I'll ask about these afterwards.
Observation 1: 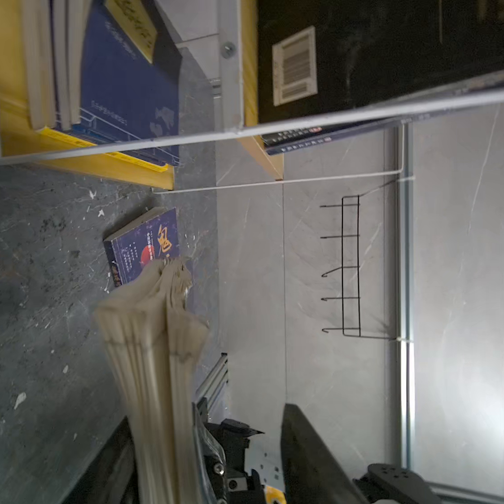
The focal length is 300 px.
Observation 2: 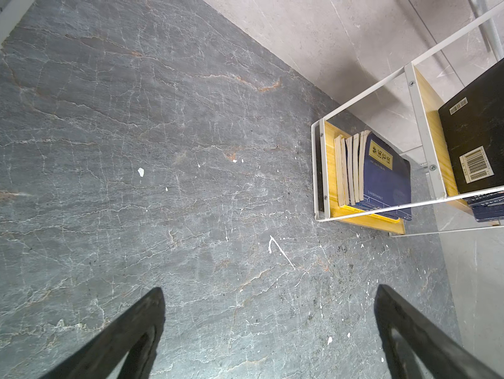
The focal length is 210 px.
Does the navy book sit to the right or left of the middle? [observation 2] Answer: right
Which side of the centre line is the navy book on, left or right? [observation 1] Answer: left
